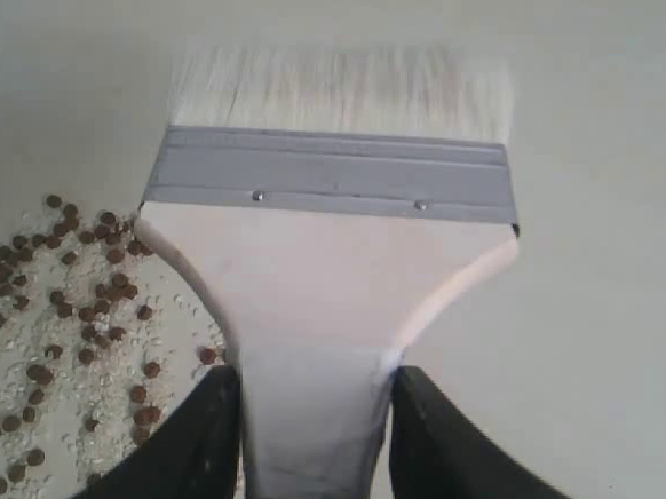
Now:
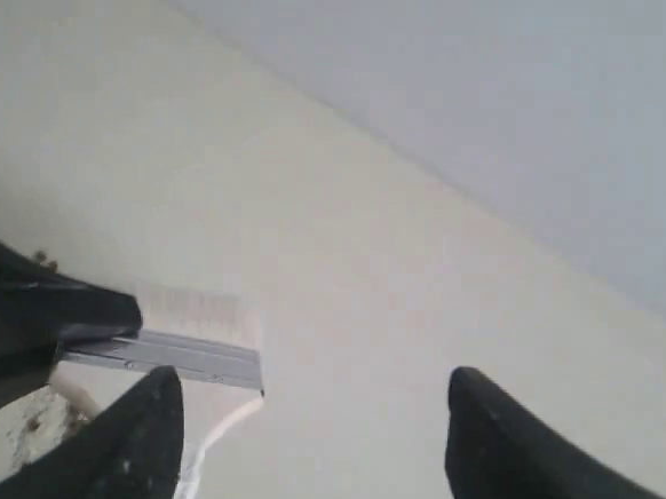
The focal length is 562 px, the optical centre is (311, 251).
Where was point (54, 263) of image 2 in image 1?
[70, 207]
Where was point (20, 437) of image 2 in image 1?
[76, 447]
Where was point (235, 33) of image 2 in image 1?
out of view
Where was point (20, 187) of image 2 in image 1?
[9, 114]
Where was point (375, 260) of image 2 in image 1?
[520, 93]
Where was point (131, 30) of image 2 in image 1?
out of view
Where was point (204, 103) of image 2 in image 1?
out of view
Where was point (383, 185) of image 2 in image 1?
out of view
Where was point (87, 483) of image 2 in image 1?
on the gripper
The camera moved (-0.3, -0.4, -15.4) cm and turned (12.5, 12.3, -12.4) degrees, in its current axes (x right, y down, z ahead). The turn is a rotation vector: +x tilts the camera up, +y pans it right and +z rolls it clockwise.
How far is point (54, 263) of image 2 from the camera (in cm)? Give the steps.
Match in image 1: (70, 207)
Lens distortion: small
Corrected for the turn = (70, 207) rotated by (-12.5, -12.3, 12.4) degrees = (-84, 260)
Parallax in x = -84 - 54 = -138 px
Pixels from centre = -84 - 311 = -395 px
Depth = (focal length * move right - pixels from centre * move ahead) / parallax = (562 * (-0.3) - (-395) * (-15.4)) / (-138) = (-168.6 - 6083) / (-138) = -6251.6 / (-138) = 45.3 cm
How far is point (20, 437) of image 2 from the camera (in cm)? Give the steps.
Match in image 1: (76, 447)
Lens distortion: small
Corrected for the turn = (76, 447) rotated by (-12.5, -12.3, 12.4) degrees = (-183, 552)
Parallax in x = -183 - 20 = -203 px
Pixels from centre = -183 - 311 = -494 px
Depth = (focal length * move right - pixels from centre * move ahead) / parallax = (562 * (-0.3) - (-494) * (-15.4)) / (-203) = (-168.6 - 7607.6) / (-203) = -7776.2 / (-203) = 38.3 cm
